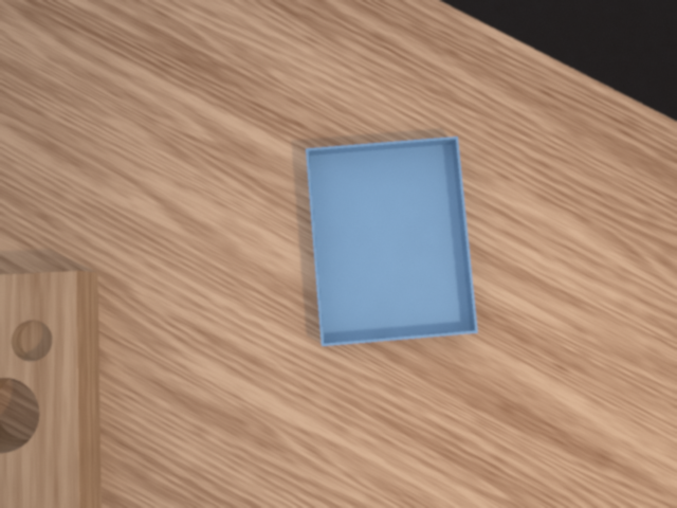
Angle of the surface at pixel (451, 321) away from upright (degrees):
90 deg
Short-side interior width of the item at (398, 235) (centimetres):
10 cm
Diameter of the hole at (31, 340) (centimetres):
3 cm
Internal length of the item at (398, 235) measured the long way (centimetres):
14 cm
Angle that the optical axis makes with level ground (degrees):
86 deg
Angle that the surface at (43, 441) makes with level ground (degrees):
0 deg
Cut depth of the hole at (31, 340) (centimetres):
1 cm
